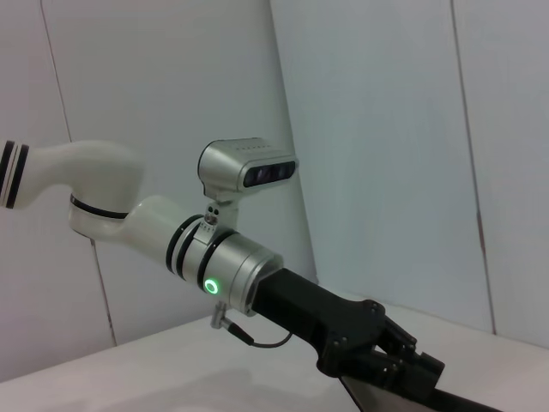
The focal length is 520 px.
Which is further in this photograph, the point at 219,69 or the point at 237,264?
the point at 219,69

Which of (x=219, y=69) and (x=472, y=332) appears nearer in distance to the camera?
(x=472, y=332)

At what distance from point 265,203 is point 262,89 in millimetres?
203

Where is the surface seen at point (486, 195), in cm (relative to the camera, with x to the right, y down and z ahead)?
(23.7, -1.5, 60.0)

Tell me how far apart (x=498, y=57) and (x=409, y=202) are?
8.93 inches

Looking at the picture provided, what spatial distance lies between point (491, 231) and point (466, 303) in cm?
11.4

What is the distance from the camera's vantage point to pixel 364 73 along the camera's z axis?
72.9 centimetres

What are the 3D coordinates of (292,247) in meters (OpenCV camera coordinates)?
(0.022, 0.074, 0.965)

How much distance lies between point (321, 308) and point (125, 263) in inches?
20.00

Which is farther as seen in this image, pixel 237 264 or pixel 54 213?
pixel 54 213

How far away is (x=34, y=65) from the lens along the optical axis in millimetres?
777

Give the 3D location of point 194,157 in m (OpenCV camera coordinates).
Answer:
(-0.147, -0.086, 0.884)

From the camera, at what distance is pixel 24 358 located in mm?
804

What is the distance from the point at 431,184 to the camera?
67.0 cm

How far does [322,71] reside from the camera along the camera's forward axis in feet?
2.654

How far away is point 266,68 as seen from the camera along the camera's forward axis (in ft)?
3.035

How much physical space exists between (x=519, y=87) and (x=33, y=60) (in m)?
0.661

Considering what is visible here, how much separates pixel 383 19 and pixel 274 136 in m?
0.320

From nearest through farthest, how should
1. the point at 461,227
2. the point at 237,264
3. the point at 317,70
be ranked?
the point at 237,264 → the point at 461,227 → the point at 317,70

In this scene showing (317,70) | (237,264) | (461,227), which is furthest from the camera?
(317,70)

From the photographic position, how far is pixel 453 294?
0.685 meters

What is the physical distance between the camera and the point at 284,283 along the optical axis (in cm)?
45.7

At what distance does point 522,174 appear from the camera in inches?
21.92
